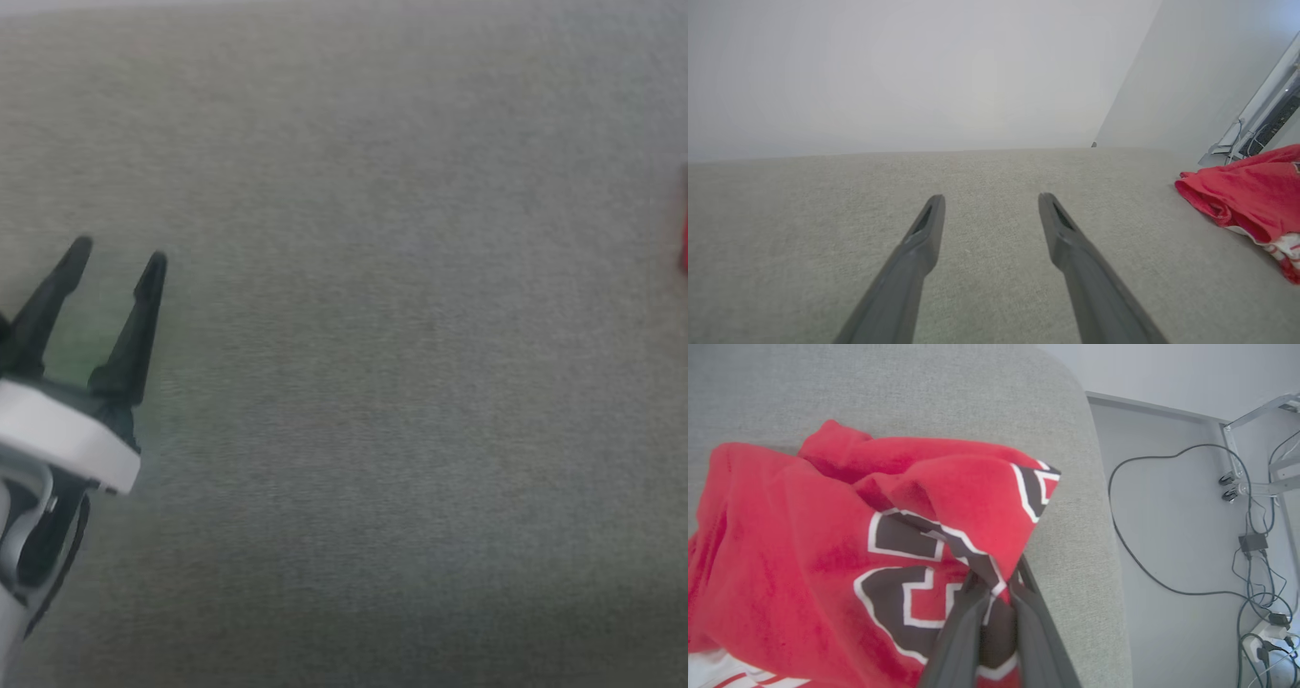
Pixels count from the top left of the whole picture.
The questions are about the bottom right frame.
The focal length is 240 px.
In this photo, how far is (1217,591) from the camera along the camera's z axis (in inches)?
25.19

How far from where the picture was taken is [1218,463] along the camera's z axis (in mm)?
768

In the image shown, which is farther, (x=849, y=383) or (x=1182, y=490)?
(x=1182, y=490)

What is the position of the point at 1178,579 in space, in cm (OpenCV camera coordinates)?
(50.3, 17.4, 62.2)

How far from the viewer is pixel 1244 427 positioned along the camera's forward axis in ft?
2.509

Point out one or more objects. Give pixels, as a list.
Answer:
- bunched garment (807, 535)

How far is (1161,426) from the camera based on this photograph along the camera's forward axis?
74.8 centimetres

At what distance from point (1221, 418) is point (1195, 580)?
598 millimetres

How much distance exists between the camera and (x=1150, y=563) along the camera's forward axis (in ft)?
2.016

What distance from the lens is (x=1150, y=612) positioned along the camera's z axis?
58.2 centimetres

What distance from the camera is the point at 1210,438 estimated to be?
0.787 meters

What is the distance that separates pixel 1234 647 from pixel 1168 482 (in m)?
0.497

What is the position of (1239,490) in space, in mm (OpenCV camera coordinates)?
(780, -79, 707)

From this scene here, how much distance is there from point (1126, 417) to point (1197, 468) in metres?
0.292

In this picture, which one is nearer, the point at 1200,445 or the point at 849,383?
the point at 849,383

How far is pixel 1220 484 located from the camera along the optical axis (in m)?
0.744

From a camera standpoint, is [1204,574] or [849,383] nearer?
[849,383]

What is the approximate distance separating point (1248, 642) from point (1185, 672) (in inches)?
10.11
